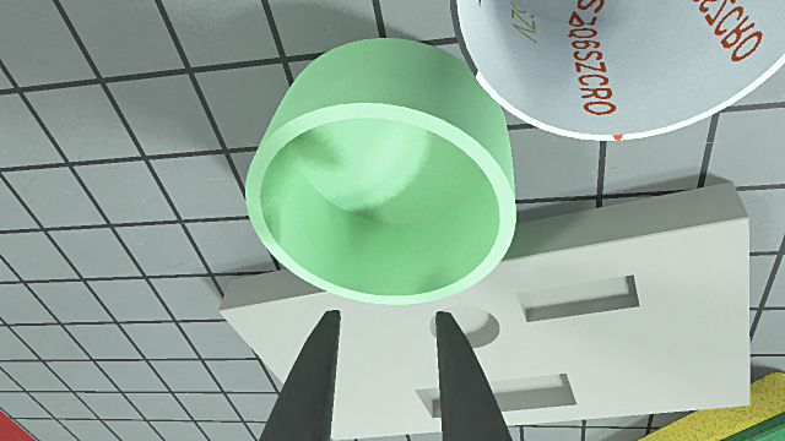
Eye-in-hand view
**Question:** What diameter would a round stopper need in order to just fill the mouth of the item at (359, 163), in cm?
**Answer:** 6.6

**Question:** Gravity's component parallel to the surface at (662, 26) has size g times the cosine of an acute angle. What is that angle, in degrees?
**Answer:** 2

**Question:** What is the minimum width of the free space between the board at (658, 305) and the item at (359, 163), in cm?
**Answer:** 0.7

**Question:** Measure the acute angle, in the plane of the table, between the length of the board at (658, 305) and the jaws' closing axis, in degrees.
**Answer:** 22

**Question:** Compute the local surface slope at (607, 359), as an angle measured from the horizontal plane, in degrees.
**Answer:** 0

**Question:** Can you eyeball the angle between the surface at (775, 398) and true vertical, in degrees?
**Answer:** 0

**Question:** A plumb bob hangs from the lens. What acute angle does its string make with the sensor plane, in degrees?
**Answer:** 46

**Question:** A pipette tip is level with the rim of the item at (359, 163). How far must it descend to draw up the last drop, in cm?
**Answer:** 3.2

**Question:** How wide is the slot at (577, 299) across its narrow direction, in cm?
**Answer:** 1.7

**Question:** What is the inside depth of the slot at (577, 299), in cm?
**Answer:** 0.5

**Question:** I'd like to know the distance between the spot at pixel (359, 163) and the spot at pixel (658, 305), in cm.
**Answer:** 11.2

